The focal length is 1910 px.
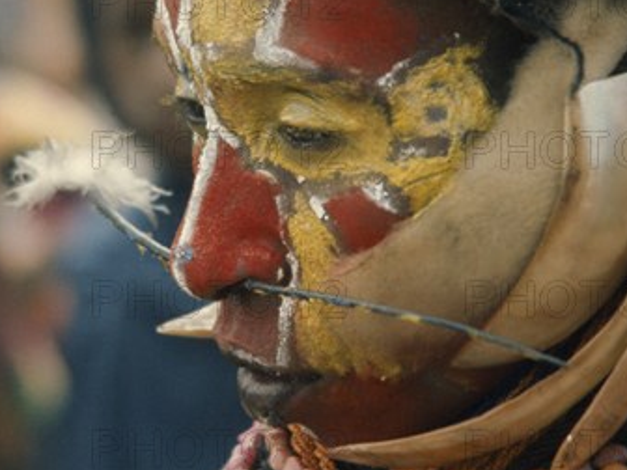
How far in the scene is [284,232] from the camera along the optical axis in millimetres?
1826

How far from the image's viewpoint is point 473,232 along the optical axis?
1771mm

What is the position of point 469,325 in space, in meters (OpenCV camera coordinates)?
(0.15, 0.08, 1.80)

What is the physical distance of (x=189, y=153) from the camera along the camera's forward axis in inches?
122

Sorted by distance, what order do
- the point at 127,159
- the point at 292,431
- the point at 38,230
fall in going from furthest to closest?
the point at 38,230
the point at 127,159
the point at 292,431

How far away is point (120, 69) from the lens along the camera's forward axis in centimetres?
342

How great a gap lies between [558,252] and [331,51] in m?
0.28

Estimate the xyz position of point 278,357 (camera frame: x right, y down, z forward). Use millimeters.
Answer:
(-34, 119, 1865)

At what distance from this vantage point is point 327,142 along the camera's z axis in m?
1.80

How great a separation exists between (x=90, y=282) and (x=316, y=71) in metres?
1.56

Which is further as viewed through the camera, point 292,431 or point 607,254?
point 292,431

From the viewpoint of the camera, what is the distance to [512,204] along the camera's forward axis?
1764mm

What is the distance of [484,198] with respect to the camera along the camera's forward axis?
5.78 ft

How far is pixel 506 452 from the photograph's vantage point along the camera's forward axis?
1872mm

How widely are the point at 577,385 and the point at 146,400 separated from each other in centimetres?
141

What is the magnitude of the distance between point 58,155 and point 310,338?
1.76ft

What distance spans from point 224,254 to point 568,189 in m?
0.33

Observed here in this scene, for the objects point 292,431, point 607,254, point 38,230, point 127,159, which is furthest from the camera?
point 38,230

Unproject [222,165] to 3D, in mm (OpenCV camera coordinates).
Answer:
(-88, -68, 1845)

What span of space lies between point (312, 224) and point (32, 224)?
1.65 metres

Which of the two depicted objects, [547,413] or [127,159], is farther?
[127,159]

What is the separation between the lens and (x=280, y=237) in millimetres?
1828

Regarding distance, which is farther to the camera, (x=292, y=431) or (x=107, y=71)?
(x=107, y=71)
